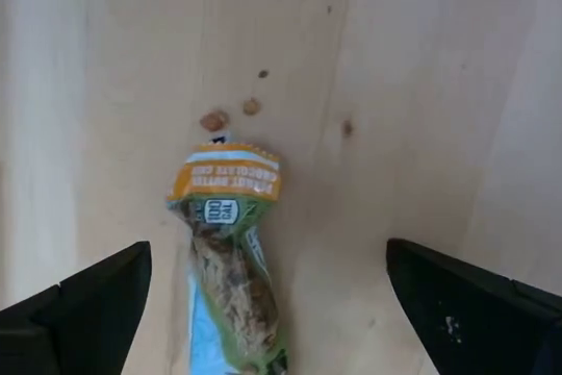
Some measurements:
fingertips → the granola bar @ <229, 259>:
1.3 centimeters.
